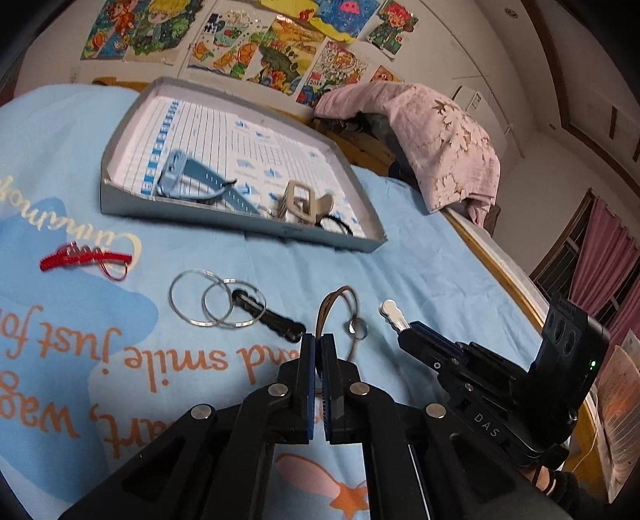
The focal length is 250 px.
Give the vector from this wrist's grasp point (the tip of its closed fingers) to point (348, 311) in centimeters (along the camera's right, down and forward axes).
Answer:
(2.9, -0.6, 8.6)

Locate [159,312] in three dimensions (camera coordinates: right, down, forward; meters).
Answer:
(-0.096, 0.020, 0.128)

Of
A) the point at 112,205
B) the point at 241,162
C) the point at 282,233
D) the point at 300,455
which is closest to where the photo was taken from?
the point at 300,455

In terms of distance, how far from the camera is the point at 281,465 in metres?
0.093

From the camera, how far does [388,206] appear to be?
45.4 centimetres

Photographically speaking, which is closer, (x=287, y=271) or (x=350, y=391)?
(x=350, y=391)

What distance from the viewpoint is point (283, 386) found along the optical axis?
0.257 feet

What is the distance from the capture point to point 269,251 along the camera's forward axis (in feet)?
0.748

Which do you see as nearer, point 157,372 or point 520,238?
point 157,372

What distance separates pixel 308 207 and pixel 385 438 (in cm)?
24.0

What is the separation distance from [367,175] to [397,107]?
318 millimetres

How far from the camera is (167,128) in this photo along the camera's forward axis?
211mm

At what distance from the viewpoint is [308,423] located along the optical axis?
0.220ft

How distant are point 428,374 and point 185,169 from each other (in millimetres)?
289

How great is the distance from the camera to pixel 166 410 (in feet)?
0.301

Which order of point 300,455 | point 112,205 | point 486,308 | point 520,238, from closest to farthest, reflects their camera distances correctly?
1. point 300,455
2. point 112,205
3. point 486,308
4. point 520,238

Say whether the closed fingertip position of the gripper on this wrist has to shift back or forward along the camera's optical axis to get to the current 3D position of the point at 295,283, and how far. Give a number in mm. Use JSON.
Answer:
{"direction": "forward", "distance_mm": 83}

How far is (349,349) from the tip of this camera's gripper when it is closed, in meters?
0.062

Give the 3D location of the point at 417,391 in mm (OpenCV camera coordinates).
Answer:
(85, 94, 180)

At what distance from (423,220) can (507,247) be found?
254.8cm

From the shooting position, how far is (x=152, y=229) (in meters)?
0.162

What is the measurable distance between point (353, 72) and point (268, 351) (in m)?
1.328

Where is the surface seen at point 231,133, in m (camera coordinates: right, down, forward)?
(-0.116, -0.199, 0.281)

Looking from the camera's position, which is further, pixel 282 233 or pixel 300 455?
pixel 282 233

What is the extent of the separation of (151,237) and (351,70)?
1.274 meters

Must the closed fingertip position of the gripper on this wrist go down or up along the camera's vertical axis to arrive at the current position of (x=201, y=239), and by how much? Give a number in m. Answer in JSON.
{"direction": "up", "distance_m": 0.067}

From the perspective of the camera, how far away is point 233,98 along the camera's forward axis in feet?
0.961
